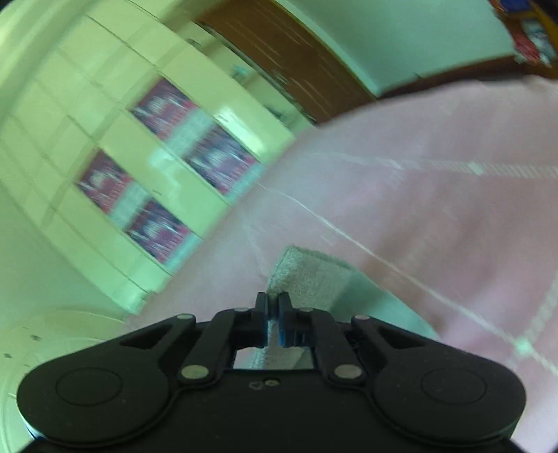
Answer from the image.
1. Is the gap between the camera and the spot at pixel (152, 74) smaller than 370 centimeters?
yes
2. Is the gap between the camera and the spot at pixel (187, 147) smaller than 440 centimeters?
yes
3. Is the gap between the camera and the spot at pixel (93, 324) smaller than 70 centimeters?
no
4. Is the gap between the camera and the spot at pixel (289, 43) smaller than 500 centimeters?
yes
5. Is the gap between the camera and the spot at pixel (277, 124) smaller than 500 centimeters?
yes
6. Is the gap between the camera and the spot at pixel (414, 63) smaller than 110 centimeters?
no
